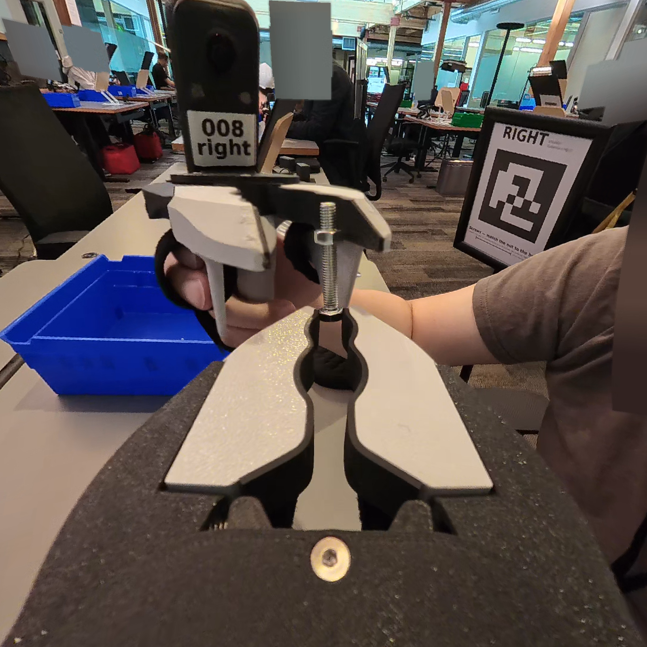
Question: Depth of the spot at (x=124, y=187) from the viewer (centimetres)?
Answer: Around 366.5 centimetres.

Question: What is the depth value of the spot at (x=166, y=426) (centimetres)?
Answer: It's about 7.6 centimetres away.

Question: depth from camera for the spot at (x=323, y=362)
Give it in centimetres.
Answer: It's 46.0 centimetres away.

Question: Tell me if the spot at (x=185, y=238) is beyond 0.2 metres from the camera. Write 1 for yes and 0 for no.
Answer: 0

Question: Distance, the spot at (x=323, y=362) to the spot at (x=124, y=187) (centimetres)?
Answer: That's roughly 415.5 centimetres.

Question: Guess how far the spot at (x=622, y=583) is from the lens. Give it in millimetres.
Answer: 265 millimetres or so.

